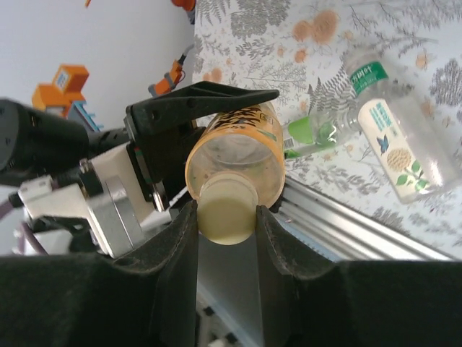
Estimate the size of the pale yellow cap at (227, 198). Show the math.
True size: about 3.6 cm
Edges: (224, 244), (230, 173)
Size in the image = sqrt((230 - 224)^2 + (244 - 173)^2) = 71 px
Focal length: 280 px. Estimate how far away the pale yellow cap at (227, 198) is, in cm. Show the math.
Distance from the camera = focal length * true size / size in the image = 280 * 3.6 / 71 = 14.2 cm
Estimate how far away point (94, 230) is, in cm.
17.1
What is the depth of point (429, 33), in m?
0.329
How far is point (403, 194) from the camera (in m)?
0.324
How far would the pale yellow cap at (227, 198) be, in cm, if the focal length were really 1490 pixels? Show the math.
Distance from the camera = focal length * true size / size in the image = 1490 * 3.6 / 71 = 75.5 cm
